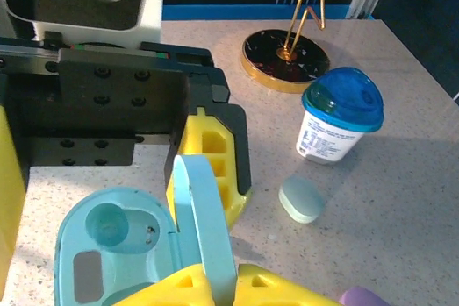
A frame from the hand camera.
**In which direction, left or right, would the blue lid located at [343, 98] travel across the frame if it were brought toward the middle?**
Left

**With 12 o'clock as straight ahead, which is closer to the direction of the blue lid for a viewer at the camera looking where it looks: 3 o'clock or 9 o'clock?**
3 o'clock

